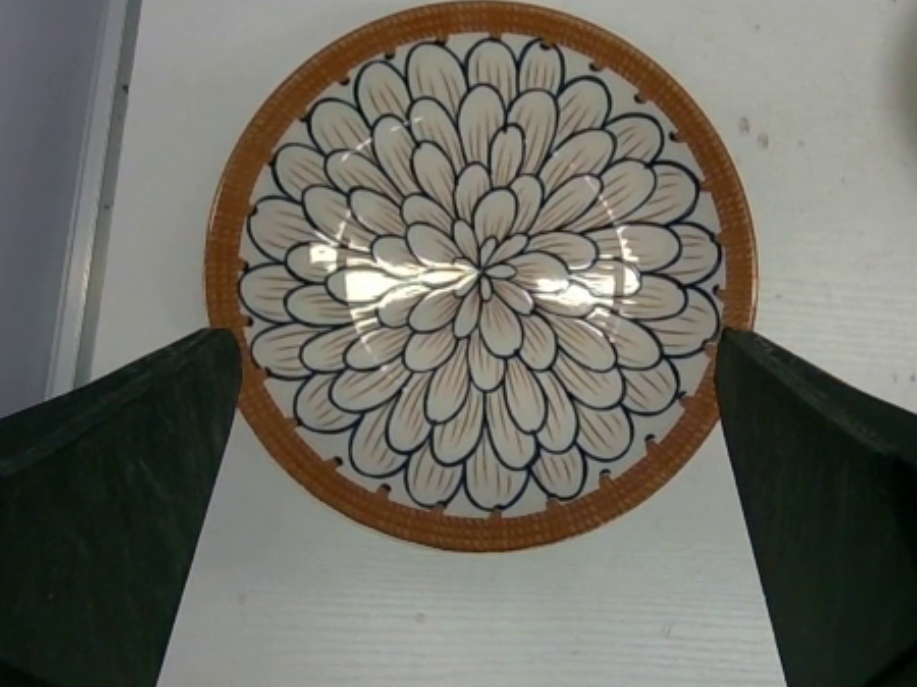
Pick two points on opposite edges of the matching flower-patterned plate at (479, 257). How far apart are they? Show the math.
True size ≈ 20.4 cm
Opposite edges: (394, 15), (570, 532)
Apparent size = √((570 − 394)² + (532 − 15)²) = 546 px
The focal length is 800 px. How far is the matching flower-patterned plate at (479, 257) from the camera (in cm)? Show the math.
Depth = focal length × true size / apparent size = 800 × 20.4 / 546 = 29.9 cm
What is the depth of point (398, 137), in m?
0.321
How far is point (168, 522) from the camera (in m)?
0.120
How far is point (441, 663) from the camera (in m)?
0.343
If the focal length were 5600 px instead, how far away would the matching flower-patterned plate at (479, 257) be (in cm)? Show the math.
Depth = focal length × true size / apparent size = 5600 × 20.4 / 546 = 209.2 cm
